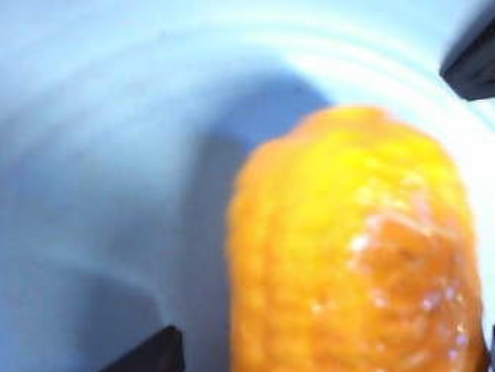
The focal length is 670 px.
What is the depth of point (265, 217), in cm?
11.5
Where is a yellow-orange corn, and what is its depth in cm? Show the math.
Position in the image: (358, 314)
Edges: (232, 326), (480, 318)
Size in pixels = sqrt((480 - 232)**2 + (326 - 318)**2) = 248 px
True size ~ 4.3 cm
Depth = focal length * true size / size in pixels = 670 * 4.3 / 248 = 11.6 cm
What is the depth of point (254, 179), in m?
0.121
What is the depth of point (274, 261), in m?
0.113
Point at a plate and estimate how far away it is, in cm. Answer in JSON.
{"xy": [33, 119], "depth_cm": 12.3}
